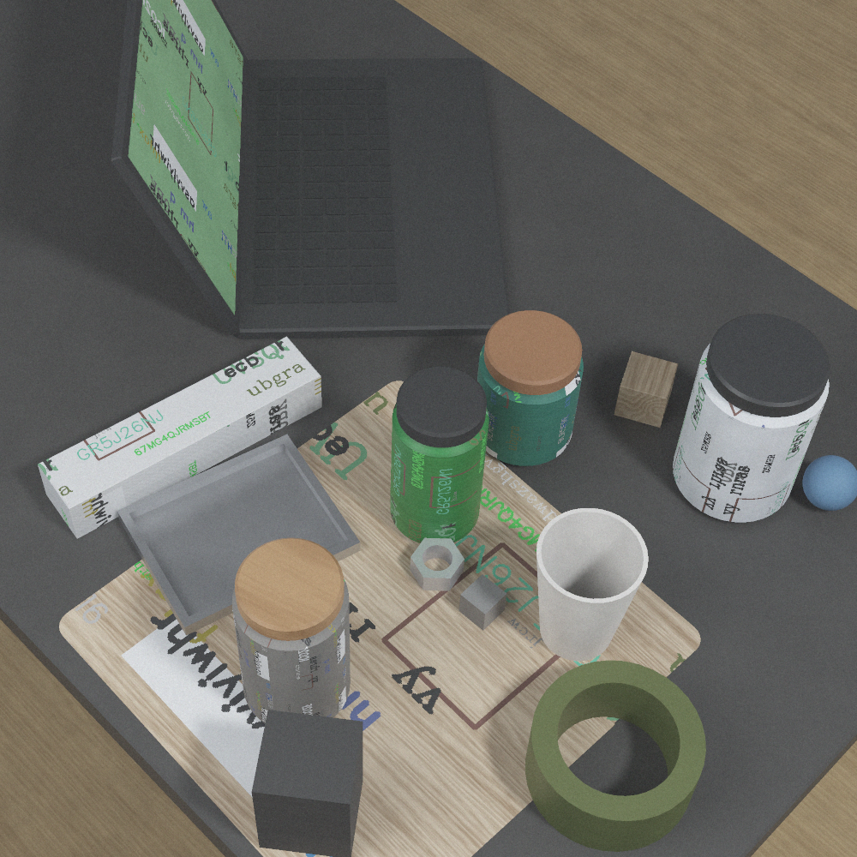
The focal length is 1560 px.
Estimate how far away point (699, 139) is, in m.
2.598
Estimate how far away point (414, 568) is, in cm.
107.3
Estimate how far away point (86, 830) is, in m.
1.846
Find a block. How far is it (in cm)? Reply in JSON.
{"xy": [308, 783], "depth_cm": 89.8}
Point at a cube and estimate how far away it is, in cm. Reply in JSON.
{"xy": [482, 602], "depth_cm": 104.5}
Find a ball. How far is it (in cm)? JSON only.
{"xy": [830, 482], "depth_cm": 109.7}
